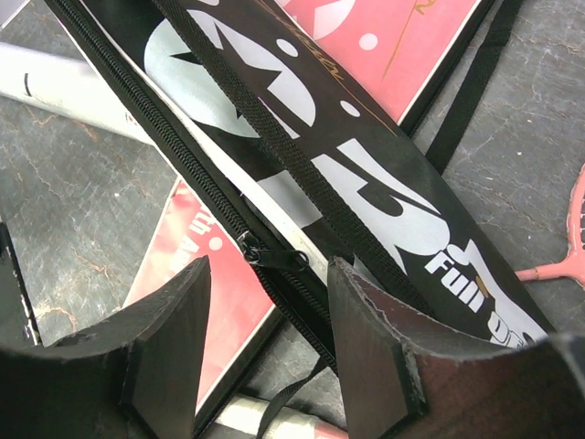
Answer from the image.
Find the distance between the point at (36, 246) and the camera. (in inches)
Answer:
17.8 inches.
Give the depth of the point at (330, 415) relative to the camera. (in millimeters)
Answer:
307 millimeters.
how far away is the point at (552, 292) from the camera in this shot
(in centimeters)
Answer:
27.6 centimeters.
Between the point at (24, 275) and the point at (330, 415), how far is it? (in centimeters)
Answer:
38.5 centimeters.
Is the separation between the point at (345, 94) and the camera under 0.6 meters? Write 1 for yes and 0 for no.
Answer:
1
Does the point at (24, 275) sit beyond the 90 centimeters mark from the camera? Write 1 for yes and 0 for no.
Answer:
0
